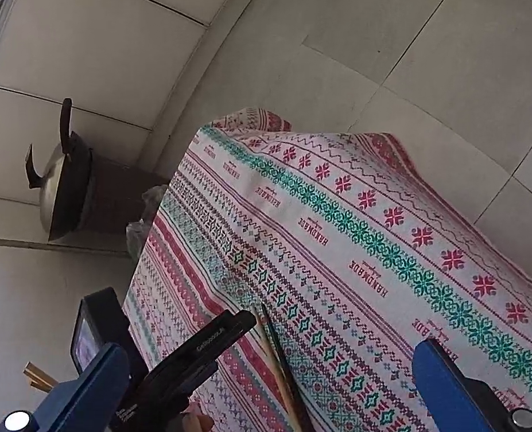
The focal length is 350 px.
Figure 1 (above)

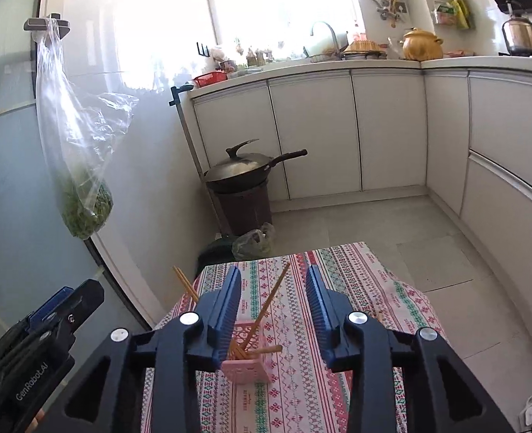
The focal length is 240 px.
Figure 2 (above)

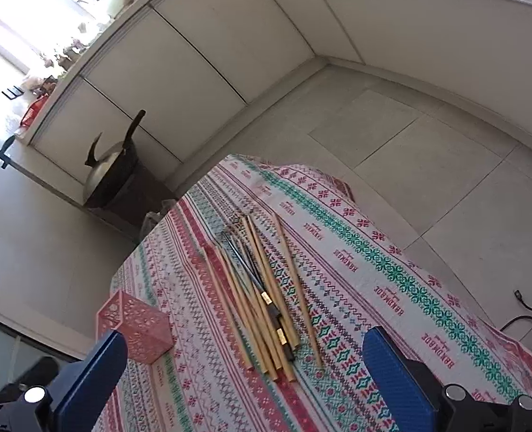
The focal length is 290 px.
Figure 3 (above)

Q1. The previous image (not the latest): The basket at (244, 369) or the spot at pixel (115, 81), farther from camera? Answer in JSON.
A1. {"result": "spot at pixel (115, 81)"}

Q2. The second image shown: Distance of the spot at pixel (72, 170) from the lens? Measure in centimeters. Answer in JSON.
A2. {"result_cm": 24.1}

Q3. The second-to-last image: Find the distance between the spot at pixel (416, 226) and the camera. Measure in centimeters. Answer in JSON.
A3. {"result_cm": 98.4}

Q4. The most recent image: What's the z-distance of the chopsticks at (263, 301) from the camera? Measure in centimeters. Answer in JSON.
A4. {"result_cm": 34.3}

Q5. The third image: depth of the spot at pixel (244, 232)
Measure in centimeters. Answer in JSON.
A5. {"result_cm": 45.4}

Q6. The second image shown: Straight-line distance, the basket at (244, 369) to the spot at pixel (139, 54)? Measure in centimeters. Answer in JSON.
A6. {"result_cm": 99.6}

